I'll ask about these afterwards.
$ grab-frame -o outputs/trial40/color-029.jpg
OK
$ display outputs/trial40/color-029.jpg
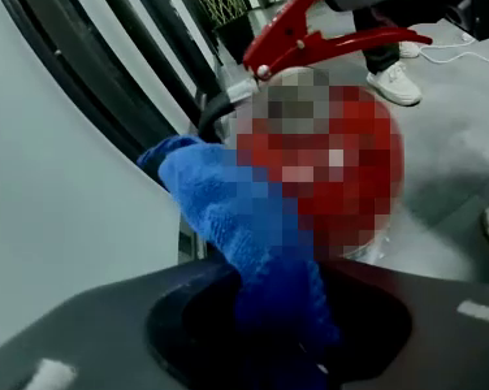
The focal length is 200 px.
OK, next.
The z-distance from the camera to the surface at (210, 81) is one hundred three centimetres.
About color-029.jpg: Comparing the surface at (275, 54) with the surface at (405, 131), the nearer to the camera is the surface at (275, 54).
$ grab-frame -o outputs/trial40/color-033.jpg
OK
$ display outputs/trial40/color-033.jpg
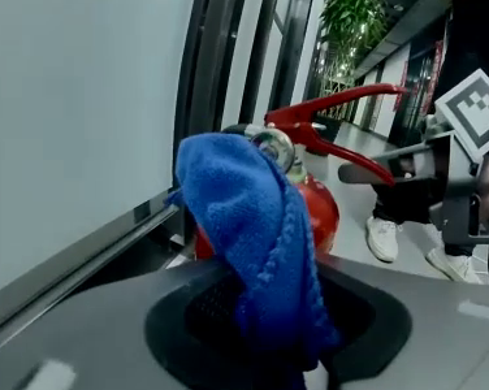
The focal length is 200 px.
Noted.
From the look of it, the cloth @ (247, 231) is ten centimetres from the camera.
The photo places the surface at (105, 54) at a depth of twenty centimetres.
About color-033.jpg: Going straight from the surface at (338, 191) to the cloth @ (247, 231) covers one hundred seventeen centimetres.
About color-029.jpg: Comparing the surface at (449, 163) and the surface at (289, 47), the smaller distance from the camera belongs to the surface at (289, 47).
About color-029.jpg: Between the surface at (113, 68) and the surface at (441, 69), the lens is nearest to the surface at (113, 68).
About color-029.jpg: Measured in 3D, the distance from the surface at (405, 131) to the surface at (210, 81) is one hundred three centimetres.
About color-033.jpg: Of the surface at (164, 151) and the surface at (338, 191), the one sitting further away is the surface at (338, 191).
